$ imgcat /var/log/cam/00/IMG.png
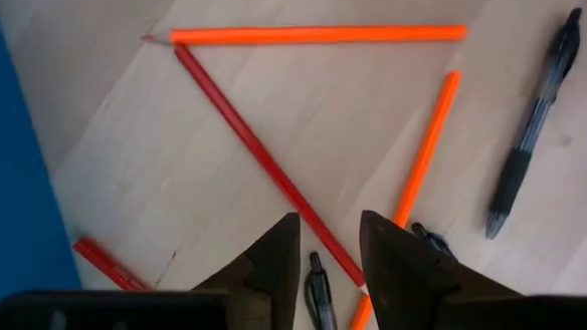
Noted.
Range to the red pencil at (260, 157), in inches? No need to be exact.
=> 7
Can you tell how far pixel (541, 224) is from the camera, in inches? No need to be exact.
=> 8
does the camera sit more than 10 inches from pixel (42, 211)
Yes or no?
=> No
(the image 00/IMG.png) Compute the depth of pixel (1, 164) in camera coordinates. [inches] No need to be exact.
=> 5
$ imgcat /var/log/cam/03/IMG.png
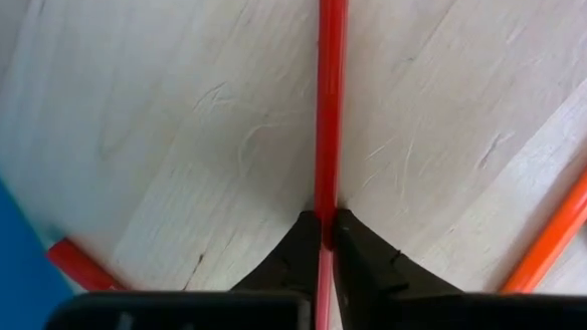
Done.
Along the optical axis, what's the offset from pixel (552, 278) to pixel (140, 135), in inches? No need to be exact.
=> -1
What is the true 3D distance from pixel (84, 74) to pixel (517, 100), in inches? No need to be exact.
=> 4
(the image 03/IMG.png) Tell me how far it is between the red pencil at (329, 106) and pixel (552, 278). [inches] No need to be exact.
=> 4
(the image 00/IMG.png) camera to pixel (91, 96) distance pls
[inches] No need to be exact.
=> 6
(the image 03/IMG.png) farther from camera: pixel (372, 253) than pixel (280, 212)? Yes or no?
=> No
